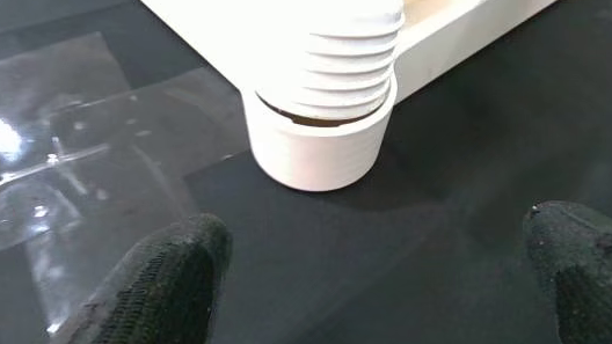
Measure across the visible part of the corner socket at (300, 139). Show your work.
True size ≈ 5.6 cm
Edge pixels: (251, 144), (384, 131)
Apparent size = √((384 − 251)² + (144 − 131)²) = 134 px
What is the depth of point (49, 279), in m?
0.17
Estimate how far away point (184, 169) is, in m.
0.21
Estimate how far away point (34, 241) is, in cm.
18.3
